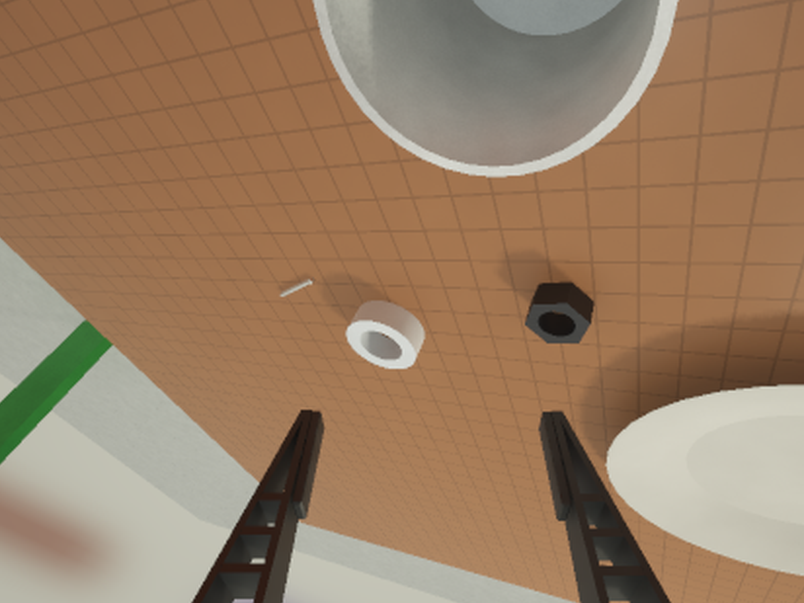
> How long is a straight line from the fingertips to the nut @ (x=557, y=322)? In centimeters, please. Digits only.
17.5
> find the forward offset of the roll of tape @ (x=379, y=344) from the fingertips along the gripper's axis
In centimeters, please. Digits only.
18.0
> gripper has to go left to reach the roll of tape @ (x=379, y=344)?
yes
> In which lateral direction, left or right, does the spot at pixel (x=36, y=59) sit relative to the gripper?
left
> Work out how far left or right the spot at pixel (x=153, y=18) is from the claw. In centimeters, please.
13.6 to the left
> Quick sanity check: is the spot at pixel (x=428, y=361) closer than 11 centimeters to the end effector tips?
no
